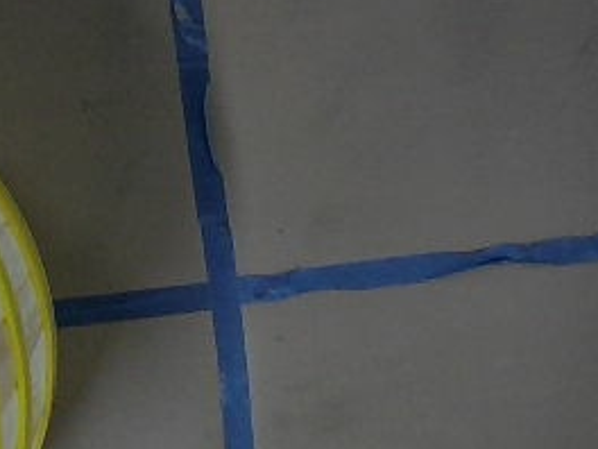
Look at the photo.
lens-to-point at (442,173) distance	35.3 cm
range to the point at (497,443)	37.4 cm
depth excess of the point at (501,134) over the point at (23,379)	8.0 cm
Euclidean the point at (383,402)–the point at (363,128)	9.5 cm
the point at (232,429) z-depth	36.4 cm
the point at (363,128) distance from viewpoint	34.7 cm
